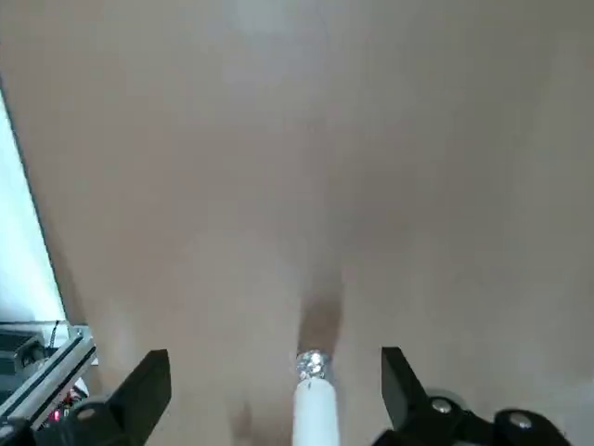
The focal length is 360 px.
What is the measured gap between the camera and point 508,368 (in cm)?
58.0

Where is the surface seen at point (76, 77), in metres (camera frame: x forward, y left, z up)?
(0.450, 0.280, 0.186)

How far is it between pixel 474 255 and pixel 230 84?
411 mm

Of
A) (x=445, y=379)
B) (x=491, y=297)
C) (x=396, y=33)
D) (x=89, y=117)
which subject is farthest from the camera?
(x=445, y=379)

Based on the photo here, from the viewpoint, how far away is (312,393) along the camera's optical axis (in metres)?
0.485

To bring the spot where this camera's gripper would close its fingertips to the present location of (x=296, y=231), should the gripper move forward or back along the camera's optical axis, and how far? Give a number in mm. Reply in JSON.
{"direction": "forward", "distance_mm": 355}

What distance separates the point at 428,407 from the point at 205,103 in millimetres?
441

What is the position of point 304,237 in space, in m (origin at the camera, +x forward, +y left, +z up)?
(0.513, -0.009, -0.018)

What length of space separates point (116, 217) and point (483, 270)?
21.10 inches

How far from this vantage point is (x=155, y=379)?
12.5 cm

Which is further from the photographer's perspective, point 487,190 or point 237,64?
point 487,190

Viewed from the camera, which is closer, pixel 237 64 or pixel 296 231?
pixel 237 64

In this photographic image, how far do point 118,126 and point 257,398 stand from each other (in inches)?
18.67

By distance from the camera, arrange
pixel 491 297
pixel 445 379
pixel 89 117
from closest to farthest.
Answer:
pixel 89 117
pixel 491 297
pixel 445 379

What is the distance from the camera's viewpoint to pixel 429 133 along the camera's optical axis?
0.464m

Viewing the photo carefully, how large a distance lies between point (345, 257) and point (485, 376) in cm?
32.0

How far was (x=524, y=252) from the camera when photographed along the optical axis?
514mm

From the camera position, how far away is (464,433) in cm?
8.8

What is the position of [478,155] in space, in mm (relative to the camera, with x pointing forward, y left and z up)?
(472, -238, 91)

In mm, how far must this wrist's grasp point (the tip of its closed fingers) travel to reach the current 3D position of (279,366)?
464

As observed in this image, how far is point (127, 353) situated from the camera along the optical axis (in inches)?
22.90

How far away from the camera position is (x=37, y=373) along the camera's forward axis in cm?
50.4

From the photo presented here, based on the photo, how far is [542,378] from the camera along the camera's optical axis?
23.04 inches

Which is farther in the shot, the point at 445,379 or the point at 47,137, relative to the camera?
the point at 445,379

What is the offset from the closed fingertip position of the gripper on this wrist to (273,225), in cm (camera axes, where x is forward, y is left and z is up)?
(35.2, 2.7, 5.4)

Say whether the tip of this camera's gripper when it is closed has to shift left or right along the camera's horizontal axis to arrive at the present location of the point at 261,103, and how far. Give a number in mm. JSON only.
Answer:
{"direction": "left", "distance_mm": 38}

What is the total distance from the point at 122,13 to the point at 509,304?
65.8cm
